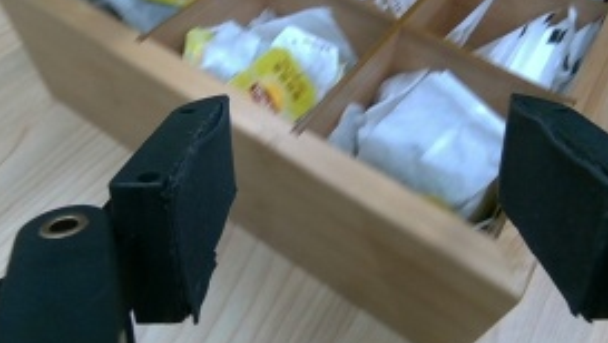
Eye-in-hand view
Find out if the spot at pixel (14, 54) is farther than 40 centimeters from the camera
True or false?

false

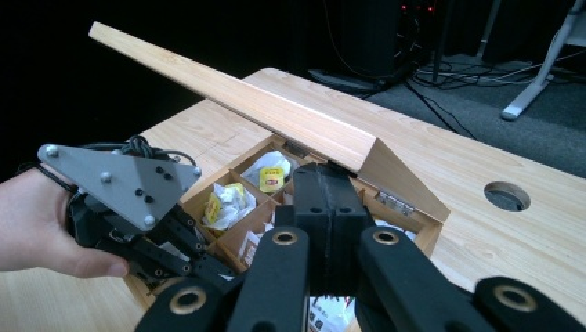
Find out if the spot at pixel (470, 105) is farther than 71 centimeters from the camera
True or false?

true

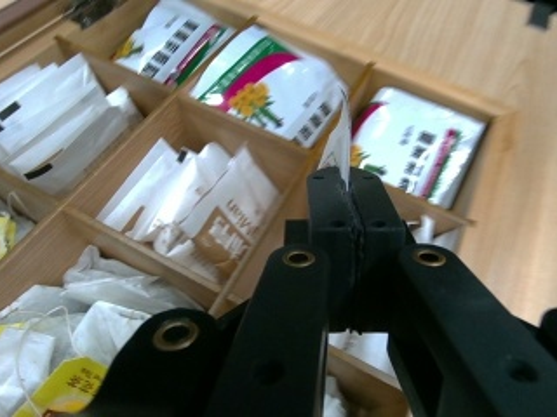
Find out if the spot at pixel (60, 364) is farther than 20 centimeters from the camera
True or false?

false

